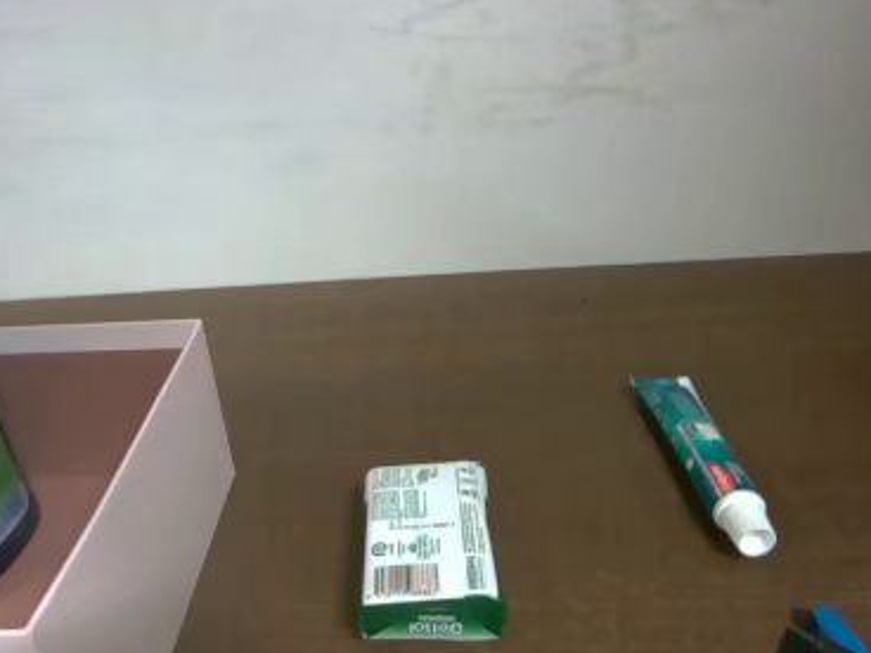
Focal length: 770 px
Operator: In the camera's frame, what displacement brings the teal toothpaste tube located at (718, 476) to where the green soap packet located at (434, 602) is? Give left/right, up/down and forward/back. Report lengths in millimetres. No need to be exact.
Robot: left: 134, then down: 42, then back: 56
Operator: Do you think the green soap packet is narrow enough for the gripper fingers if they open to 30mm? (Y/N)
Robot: N.
